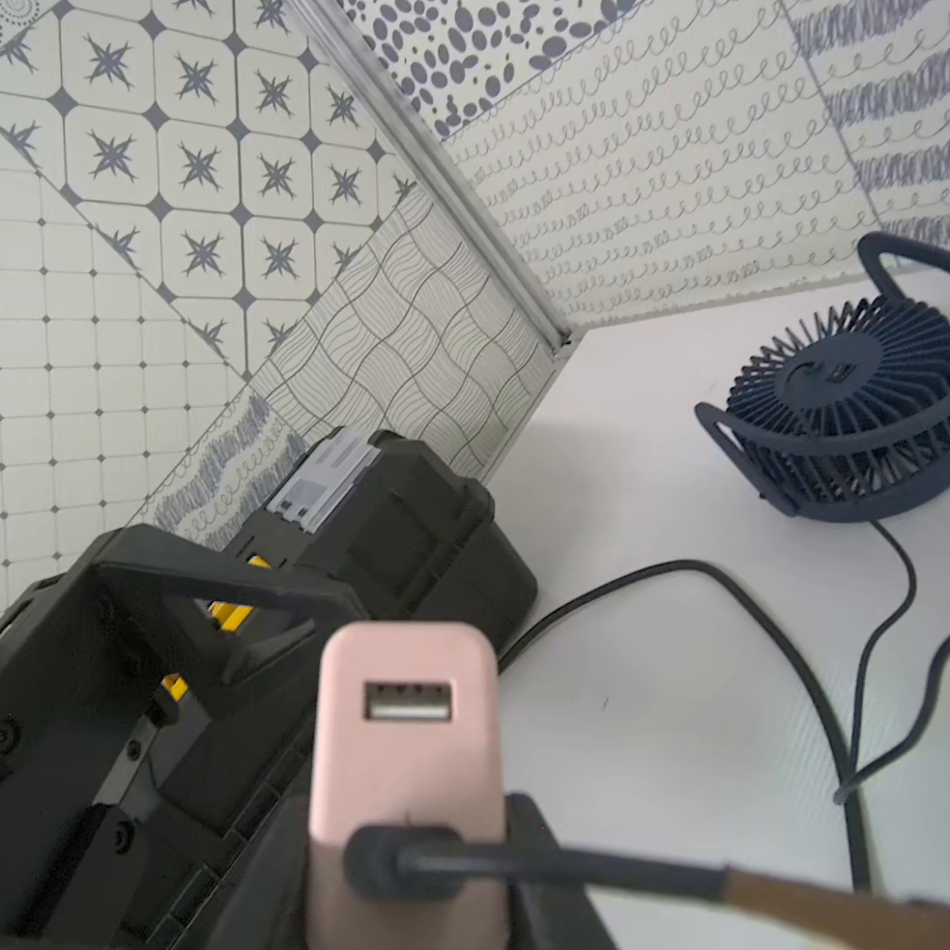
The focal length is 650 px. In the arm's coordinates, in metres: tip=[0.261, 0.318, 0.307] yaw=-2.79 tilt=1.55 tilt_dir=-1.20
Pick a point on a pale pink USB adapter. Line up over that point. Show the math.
Pale pink USB adapter: pixel (406, 757)
Spot straight below the gripper: below the image
Gap right in the image ≈ 0.016 m
Gap up in the image ≈ -0.008 m (measured parallel to the ground, though from here the point appears above the landing spot)
Image right, in the arm's axes = (cos(yaw), sin(yaw)) = (cos(-2.79), sin(-2.79)) = (-0.939, -0.344)
Image up, in the arm's axes = (-sin(yaw), cos(yaw)) = (0.344, -0.939)
Move = gap right · image right + gap up · image up = 0.016 · (-0.939, -0.344) + (-0.008) · (0.344, -0.939) = (-0.018, 0.002) m
Goal = tip + move = (0.261, 0.318) + (-0.018, 0.002) = (0.243, 0.320) m
Length of the move = √((-0.018)² + 0.002²) = 0.018 m
Lined up to begin with (within 0.02 m)? 0.018 < 0.02, so yes
